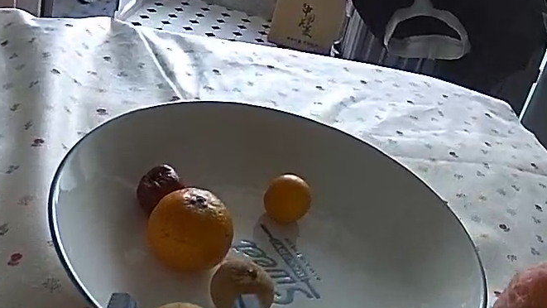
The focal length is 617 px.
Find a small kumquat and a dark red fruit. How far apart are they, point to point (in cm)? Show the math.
Small kumquat: at (287, 198), depth ≈ 31.8 cm
Dark red fruit: at (160, 184), depth ≈ 29.9 cm
Offset across the image ≈ 6.5 cm
Depth offset = 31.8 - 29.9 = 1.9 cm
Straight-line distance = √(offset across the image² + depth offset²) = √(6.5² + 1.9²) = 6.8 cm
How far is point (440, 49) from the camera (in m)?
1.163
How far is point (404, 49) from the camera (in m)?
1.205
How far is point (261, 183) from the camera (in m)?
0.342
